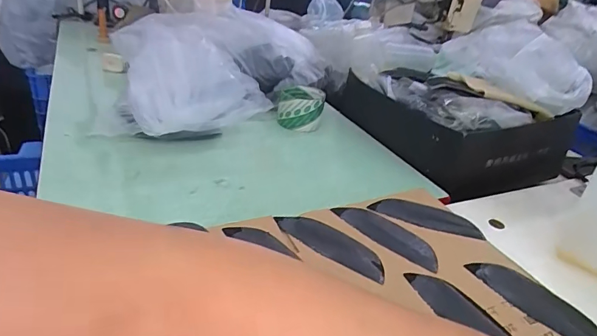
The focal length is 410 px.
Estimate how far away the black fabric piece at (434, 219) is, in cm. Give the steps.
Edge pixels: (367, 206), (483, 235)
Physical size ≈ 15.0 cm
Apparent size = sqrt((483 - 367)^2 + (235 - 206)^2) = 120 px
Distance from the camera = focal length * physical size / apparent size = 410 * 15.0 / 120 = 51.2 cm
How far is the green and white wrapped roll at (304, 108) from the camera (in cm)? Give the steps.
Edge pixels: (277, 108), (323, 108)
Physical size ≈ 8.4 cm
Apparent size = 323 - 277 = 46 px
Distance from the camera = focal length * physical size / apparent size = 410 * 8.4 / 46 = 74.9 cm
